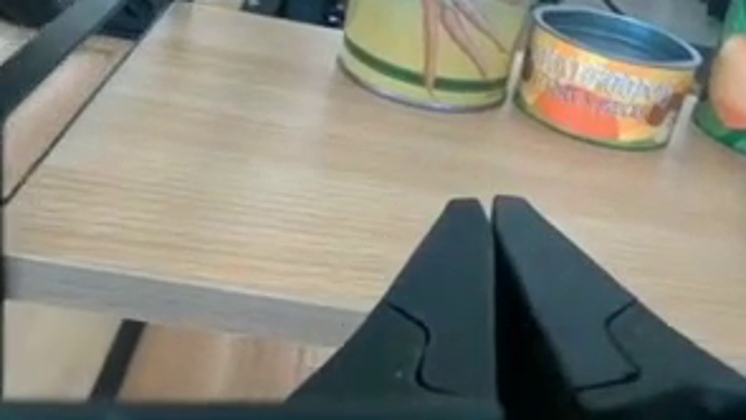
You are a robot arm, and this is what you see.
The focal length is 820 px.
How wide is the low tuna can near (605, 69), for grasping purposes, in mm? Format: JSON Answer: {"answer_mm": 62}
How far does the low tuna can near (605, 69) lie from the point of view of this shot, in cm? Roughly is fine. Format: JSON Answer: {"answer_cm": 31}
